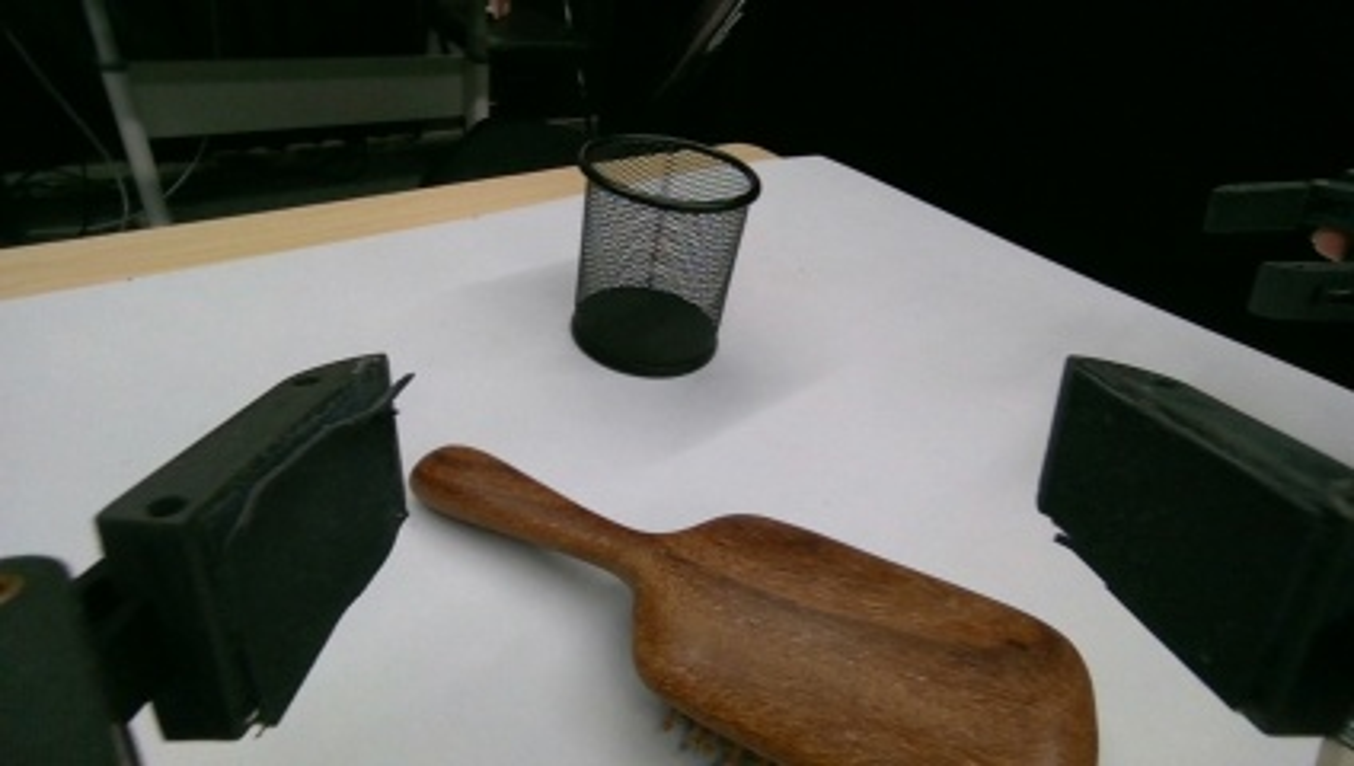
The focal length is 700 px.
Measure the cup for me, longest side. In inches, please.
5.0 in.
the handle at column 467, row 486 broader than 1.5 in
No.
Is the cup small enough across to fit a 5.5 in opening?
Yes.
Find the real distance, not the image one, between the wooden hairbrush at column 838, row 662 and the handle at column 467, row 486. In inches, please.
5.7 in.
